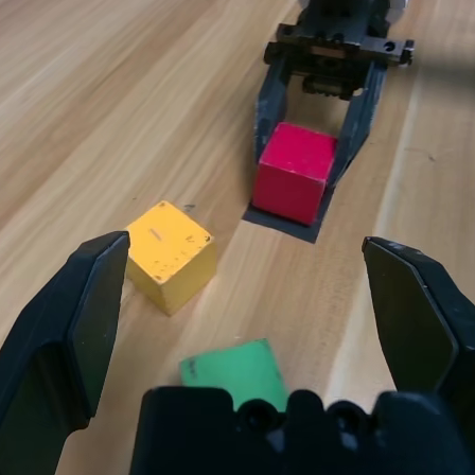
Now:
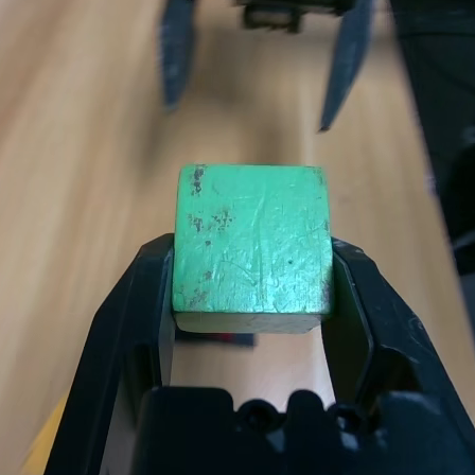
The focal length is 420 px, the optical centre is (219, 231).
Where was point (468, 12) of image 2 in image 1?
out of view
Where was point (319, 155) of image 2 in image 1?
[420, 122]
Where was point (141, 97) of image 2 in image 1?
hidden
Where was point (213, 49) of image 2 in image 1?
hidden
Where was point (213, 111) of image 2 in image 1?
hidden
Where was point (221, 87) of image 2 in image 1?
hidden
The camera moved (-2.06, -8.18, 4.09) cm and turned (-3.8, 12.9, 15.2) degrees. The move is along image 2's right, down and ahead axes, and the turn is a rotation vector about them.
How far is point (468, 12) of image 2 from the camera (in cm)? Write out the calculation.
In image 1: out of view, so can't triangulate
Depth ≈ 177.5 cm
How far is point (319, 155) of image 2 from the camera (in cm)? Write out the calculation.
In image 1: (420, 122)
Lens distortion: small
Corrected for the turn = (420, 122) rotated by (3.8, -12.9, -15.2) degrees = (281, 66)
Parallax in y = 66 - 155 = -89 px
Pixels from centre = 66 - 231 = -165 px
Depth = (focal length × move down - pixels from centre × move ahead) / parallax = (420 × (-8.18) - (-165) × 4.09) / (-89) = (-3435.6 - (-674.85)) / (-89) = -2760.75 / (-89) = 31.0 cm
